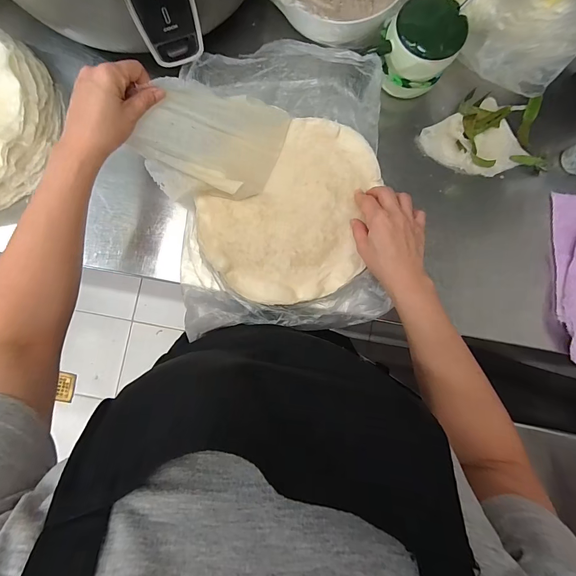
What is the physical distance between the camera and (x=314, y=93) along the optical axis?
1.479ft

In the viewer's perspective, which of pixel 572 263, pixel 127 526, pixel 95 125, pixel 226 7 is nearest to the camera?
pixel 127 526

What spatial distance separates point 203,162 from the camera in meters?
0.394

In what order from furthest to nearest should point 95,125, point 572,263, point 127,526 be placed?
point 572,263 → point 95,125 → point 127,526

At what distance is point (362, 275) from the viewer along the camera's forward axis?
0.452 metres

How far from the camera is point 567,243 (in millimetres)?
472

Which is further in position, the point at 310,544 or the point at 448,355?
the point at 448,355

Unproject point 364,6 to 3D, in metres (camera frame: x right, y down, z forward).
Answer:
(0.097, -0.362, 0.398)

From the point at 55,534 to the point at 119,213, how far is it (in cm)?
38.6

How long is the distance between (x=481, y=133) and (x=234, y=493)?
0.539m

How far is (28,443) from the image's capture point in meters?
0.224

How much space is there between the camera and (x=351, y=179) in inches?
18.05

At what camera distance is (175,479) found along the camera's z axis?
0.607ft

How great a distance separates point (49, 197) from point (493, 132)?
0.567 m

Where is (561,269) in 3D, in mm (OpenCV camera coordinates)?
(374, -30, 477)

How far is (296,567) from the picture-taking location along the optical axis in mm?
165

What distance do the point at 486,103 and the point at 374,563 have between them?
1.809 ft

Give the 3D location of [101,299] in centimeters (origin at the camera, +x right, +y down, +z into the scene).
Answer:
(-67.4, 3.2, 118.6)

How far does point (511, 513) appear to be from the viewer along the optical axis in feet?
0.843

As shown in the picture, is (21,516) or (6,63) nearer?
(21,516)

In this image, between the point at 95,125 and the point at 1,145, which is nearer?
the point at 95,125

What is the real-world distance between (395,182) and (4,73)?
534 millimetres

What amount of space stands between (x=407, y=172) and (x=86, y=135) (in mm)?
411
